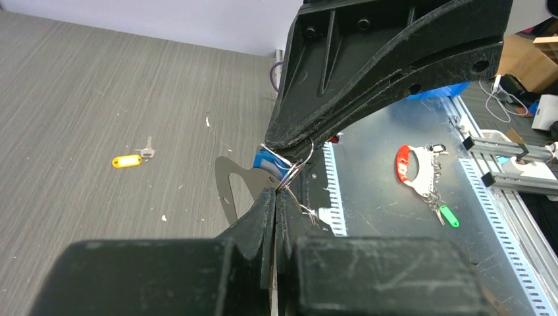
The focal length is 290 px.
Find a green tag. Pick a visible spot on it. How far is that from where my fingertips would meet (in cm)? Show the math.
Where the fingertips would meet: pixel (273, 194), depth ≈ 14.9 cm
Green tag: pixel (444, 210), depth ≈ 59.2 cm
Forward = object depth − fingertip depth = 59.2 − 14.9 = 44.3 cm
Right of the fingertips ≈ 35.0 cm
Down from the fingertips ≈ 8.8 cm
Straight-line distance = √(forward² + right² + down²) = √(44.3² + 35.0² + 8.8²) = 57.1 cm
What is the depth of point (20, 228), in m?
0.414
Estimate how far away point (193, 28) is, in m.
0.765
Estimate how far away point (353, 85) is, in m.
0.131
